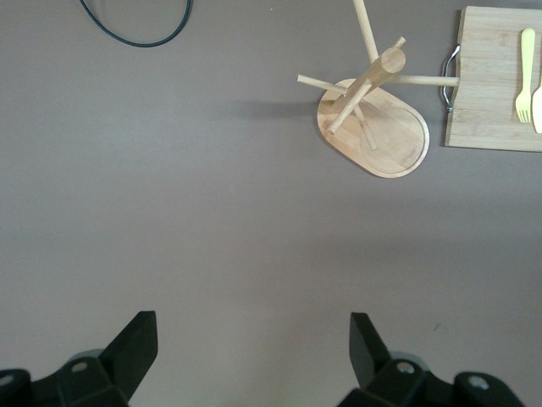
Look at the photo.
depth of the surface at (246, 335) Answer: Roughly 66.5cm.
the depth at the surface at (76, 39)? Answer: Roughly 59.2cm.
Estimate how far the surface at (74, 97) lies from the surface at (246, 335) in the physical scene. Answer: Roughly 56.5cm.
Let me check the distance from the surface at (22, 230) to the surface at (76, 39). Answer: Roughly 37.8cm.
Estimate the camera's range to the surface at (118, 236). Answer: Roughly 64.0cm.
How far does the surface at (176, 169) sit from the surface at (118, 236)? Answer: Roughly 17.7cm.
